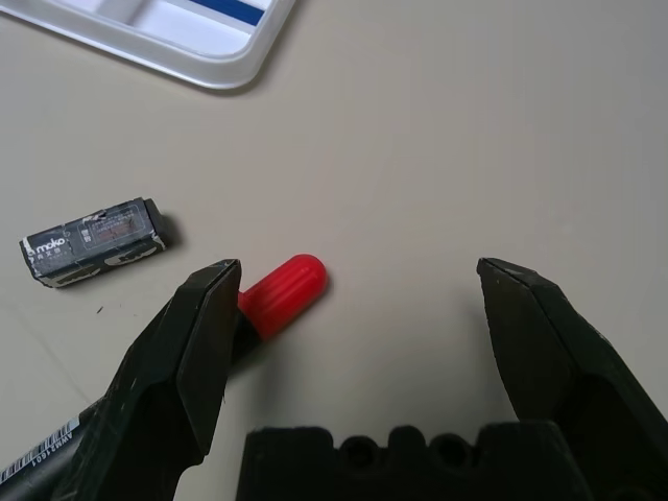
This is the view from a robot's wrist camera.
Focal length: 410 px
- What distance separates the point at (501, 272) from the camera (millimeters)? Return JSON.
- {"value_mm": 107}
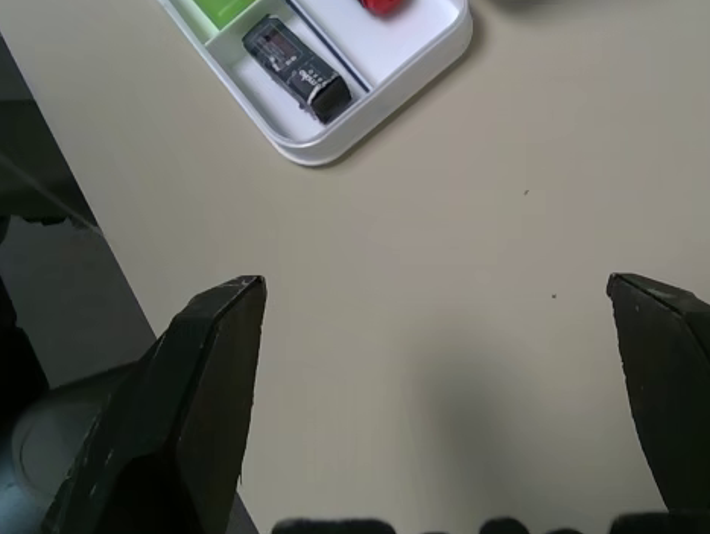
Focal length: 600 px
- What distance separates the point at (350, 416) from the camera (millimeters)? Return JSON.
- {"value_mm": 188}
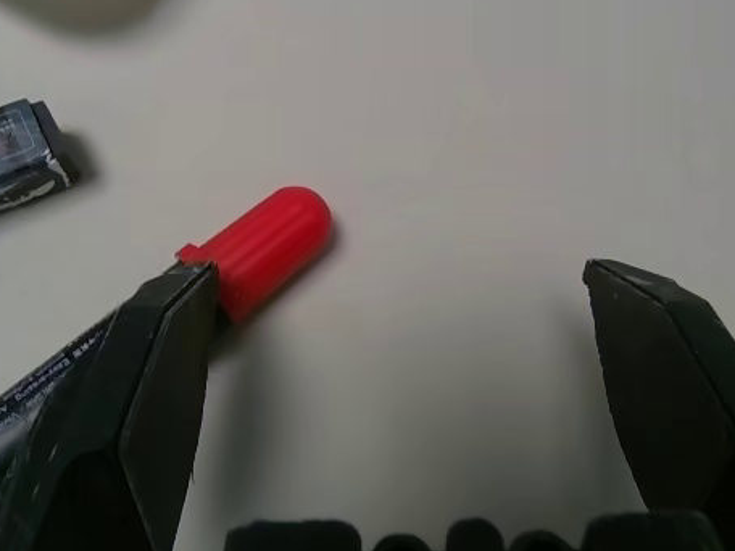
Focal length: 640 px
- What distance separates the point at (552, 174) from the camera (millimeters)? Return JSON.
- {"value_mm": 159}
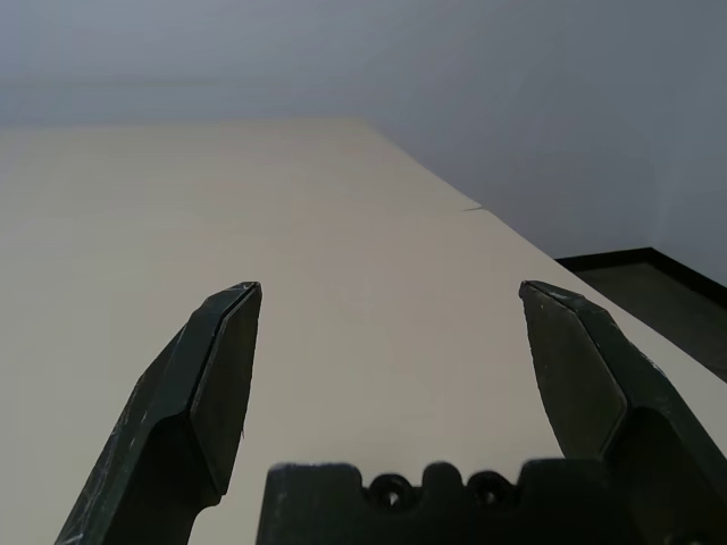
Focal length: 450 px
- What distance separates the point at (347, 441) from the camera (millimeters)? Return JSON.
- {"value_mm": 214}
